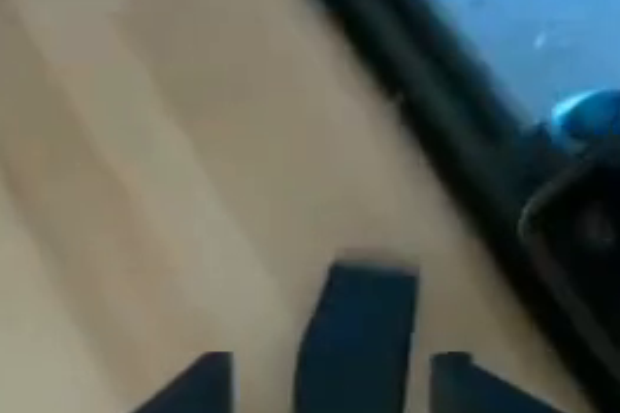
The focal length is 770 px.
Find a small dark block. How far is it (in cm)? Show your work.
Position in the image: (354, 350)
Edges: (295, 373), (403, 387)
Span in pixels = √((403 - 295)² + (387 - 373)²) = 109 px
Real span ≈ 2.2 cm
Depth = focal length · real span / span in pixels = 770 · 2.2 / 109 = 15.5 cm
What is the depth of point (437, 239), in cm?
18.6
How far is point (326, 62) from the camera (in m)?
0.20
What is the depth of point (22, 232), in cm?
18.2
